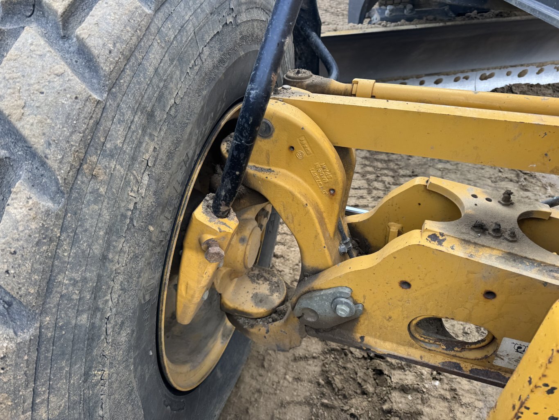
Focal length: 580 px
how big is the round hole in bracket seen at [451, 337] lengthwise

Physically, the round hole in bracket seen at [451, 337] is about 0.18m in length.

